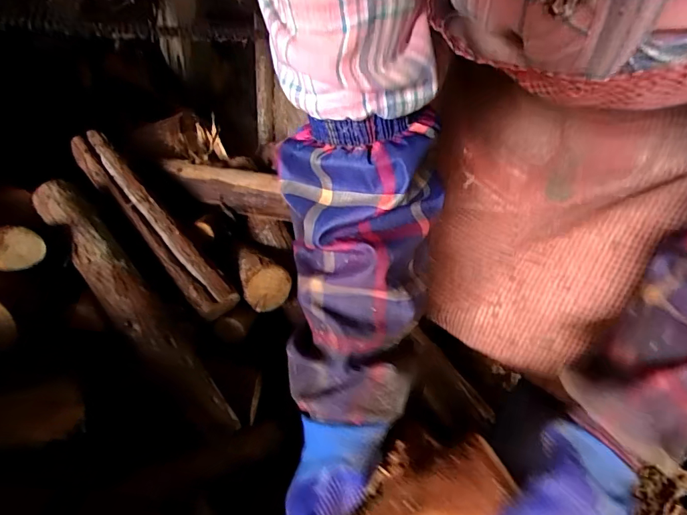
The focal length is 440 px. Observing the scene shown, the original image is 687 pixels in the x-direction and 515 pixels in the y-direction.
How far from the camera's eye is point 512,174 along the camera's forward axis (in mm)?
477

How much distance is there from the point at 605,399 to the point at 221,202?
86.6 cm

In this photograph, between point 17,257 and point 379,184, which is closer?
point 379,184

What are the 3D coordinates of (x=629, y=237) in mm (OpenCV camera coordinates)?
(259, -18, 402)

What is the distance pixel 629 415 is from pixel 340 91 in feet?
0.859

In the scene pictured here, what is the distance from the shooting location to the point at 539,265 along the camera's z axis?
441 millimetres

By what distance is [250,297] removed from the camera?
844 mm

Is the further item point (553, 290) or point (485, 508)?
point (553, 290)

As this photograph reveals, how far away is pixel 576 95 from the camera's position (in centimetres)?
24.1

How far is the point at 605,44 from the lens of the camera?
0.191 m

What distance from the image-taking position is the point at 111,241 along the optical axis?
0.757 metres

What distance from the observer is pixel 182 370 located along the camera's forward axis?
2.246ft

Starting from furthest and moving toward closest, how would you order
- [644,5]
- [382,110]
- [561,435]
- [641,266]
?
[641,266] > [561,435] > [382,110] > [644,5]

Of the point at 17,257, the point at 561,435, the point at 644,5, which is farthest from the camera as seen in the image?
the point at 17,257

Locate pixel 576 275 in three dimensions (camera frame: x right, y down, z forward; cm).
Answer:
(22.1, 1.7, 42.0)

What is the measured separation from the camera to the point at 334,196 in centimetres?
30.9

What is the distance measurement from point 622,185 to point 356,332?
29.8 cm

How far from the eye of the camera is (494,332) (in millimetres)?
473

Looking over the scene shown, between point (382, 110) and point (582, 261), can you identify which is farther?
point (582, 261)

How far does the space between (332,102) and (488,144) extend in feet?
0.907

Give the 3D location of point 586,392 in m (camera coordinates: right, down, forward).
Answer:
(0.160, 0.089, 0.292)

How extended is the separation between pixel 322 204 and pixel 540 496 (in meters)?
0.233

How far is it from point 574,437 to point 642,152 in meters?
0.280
